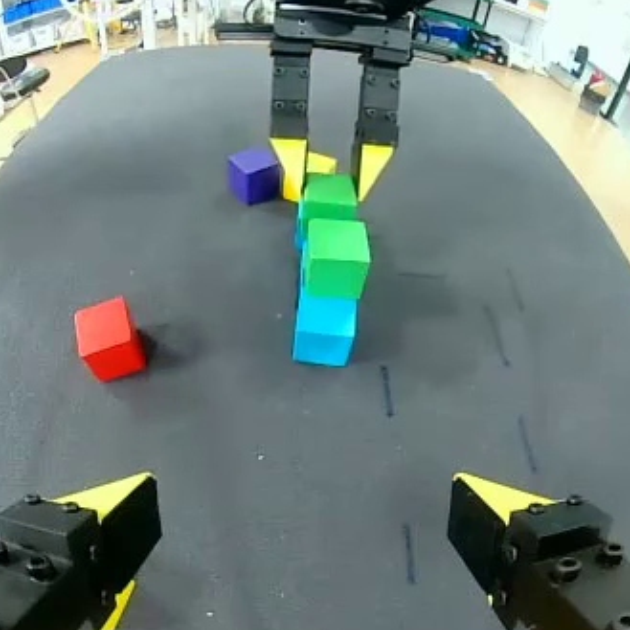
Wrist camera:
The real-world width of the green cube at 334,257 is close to 31 millimeters.
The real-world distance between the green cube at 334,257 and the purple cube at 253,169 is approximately 131 millimeters.
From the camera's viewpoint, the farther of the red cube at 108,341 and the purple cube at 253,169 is the purple cube.
